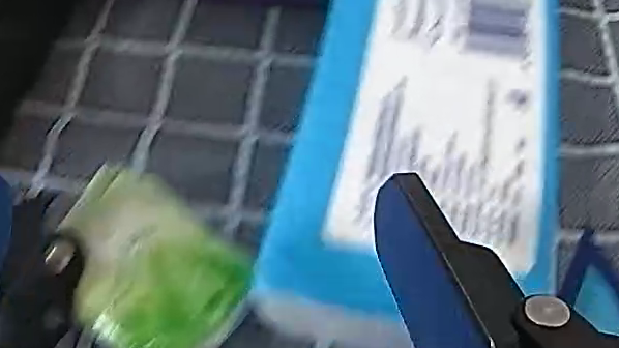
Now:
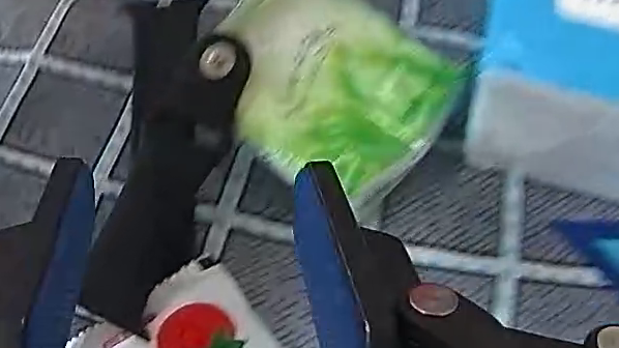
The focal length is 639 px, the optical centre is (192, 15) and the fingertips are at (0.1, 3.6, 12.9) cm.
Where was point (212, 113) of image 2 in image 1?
[56, 298]
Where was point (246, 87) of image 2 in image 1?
[83, 277]
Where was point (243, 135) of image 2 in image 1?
[82, 316]
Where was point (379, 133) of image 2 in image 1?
[185, 321]
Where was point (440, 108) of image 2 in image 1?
[235, 303]
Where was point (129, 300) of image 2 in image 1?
out of view
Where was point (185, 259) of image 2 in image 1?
out of view
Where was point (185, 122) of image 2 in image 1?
[39, 303]
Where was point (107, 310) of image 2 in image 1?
out of view
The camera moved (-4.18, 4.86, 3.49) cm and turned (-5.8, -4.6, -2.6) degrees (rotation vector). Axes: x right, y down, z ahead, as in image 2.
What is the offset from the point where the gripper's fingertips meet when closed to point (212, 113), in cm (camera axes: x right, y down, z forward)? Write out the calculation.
Same point in image 1: (56, 298)
Lens distortion: too large to triangulate
Depth: about 18.7 cm
Right of the camera = (x - centre x) * depth / focal length = (212 - 192) * 18.7 / 639 = 0.6 cm
Down from the camera = (y - centre y) * depth / focal length = (113 - 15) * 18.7 / 639 = 2.9 cm
From the fingertips = (right, down, depth) - fingertips = (0.6, 2.9, 18.7) - (0.1, 3.6, 12.9) = (0.5, -0.7, 5.8) cm
Would closing now pinch that exact spot? no
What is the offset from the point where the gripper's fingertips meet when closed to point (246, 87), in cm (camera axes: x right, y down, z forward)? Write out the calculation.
Same point in image 1: (83, 277)
Lens distortion: too large to triangulate
Depth: about 18.8 cm
Right of the camera = (x - centre x) * depth / focal length = (246 - 192) * 18.8 / 639 = 1.6 cm
Down from the camera = (y - centre y) * depth / focal length = (87 - 15) * 18.8 / 639 = 2.1 cm
From the fingertips = (right, down, depth) - fingertips = (1.6, 2.1, 18.8) - (0.1, 3.6, 12.9) = (1.5, -1.5, 5.9) cm
Would closing now pinch that exact spot? no
